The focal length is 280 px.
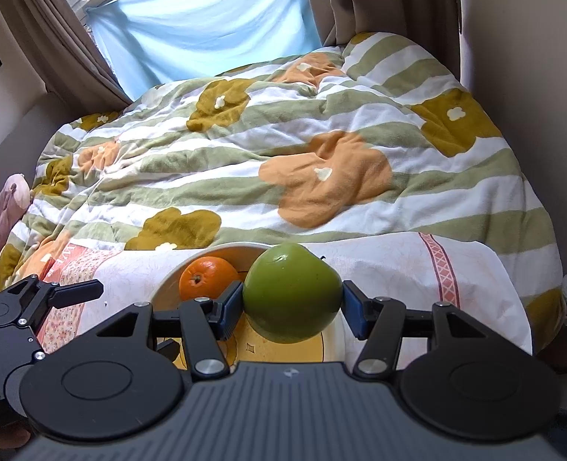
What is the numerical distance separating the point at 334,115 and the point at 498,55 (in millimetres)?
654

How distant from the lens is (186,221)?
606mm

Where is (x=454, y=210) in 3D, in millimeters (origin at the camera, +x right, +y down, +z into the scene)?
(296, -33, 415)

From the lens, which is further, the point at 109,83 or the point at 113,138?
the point at 109,83

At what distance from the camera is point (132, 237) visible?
641 mm

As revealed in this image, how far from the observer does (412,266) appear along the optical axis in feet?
0.772

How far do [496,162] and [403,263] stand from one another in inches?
14.81

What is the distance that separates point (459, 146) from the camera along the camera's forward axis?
0.496m

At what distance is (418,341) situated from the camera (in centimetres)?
18.5

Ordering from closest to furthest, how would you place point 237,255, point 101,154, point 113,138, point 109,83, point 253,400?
point 253,400 → point 237,255 → point 101,154 → point 113,138 → point 109,83

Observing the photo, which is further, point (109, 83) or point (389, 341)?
point (109, 83)

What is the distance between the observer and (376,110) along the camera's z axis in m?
0.588

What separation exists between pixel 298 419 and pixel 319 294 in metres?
0.077

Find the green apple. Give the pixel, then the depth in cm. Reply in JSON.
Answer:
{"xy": [292, 291], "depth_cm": 11.8}

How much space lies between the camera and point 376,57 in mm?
723

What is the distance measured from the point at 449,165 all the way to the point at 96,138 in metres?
1.359

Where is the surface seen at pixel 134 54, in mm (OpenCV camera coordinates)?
(-829, -961, 1133)

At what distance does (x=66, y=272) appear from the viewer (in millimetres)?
372
